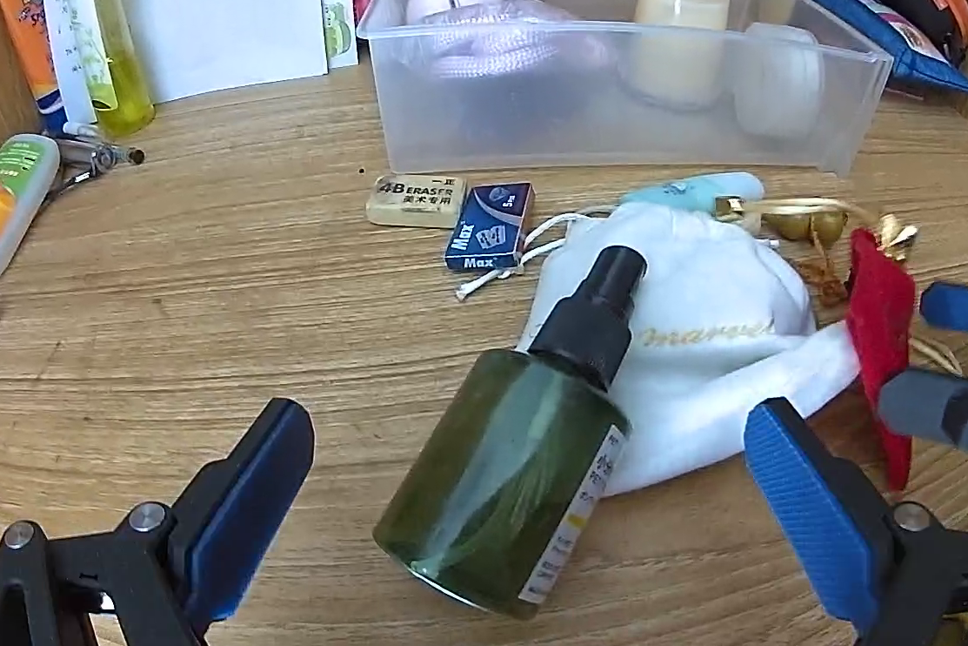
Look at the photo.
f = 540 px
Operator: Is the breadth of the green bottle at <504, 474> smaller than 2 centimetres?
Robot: nope
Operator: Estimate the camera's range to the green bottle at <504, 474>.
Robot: That's 9.9 centimetres.
